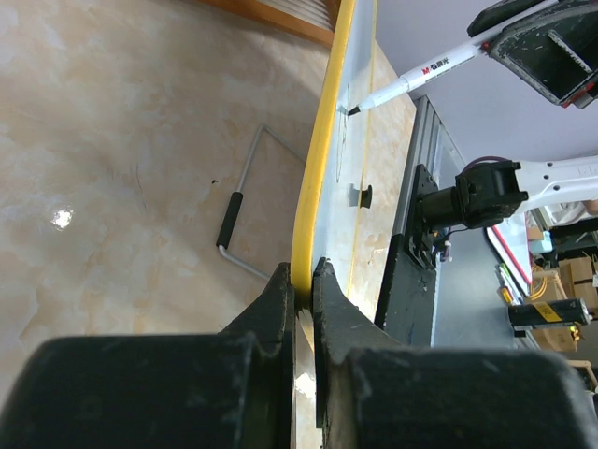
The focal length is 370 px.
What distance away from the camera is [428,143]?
2.396 ft

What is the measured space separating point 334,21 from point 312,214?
50.0 centimetres

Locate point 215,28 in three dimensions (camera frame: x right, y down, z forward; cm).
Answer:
(-8.6, -19.1, 35.1)

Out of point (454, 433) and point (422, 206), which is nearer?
point (454, 433)

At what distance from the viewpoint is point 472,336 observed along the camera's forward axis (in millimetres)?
673

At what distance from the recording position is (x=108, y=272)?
0.755ft

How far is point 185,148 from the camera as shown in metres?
0.29

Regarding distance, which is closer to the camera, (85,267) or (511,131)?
(85,267)

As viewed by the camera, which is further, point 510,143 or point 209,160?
point 510,143

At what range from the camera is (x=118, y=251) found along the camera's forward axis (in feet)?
0.78

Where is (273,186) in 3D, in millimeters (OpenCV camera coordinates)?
(-30, -38, 364)

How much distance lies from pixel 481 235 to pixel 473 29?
76.5 cm

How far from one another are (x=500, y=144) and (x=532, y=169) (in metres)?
0.37

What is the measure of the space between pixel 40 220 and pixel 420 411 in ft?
0.79

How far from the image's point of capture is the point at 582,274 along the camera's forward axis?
9.143 feet

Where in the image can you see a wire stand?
(230, 219)

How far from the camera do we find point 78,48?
0.809 feet

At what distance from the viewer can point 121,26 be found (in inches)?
10.85
